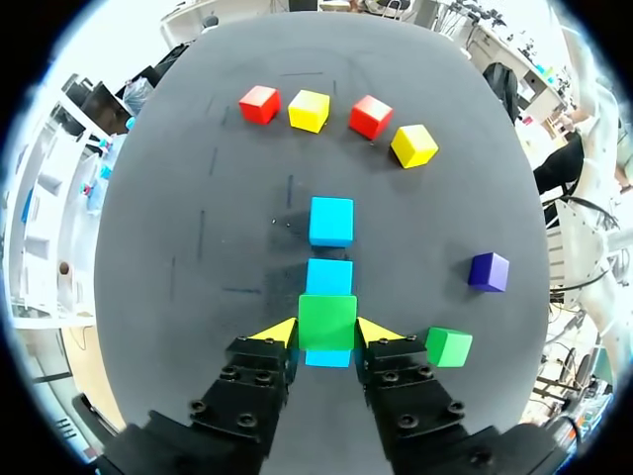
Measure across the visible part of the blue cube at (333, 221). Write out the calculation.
Actual span ~ 2.9 cm
Opposite edges: (310, 221), (352, 222)
Span in the image = sqrt((352 - 310)**2 + (222 - 221)**2) = 42 px
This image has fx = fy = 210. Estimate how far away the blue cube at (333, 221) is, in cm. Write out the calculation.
Distance = focal length * actual span / span in the image = 210 * 2.9 / 42 = 14.5 cm
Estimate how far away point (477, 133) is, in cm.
20.6
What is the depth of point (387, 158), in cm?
18.8
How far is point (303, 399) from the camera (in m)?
0.15
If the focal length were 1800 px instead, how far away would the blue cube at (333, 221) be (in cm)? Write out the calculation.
Distance = focal length * actual span / span in the image = 1800 * 2.9 / 42 = 124.3 cm
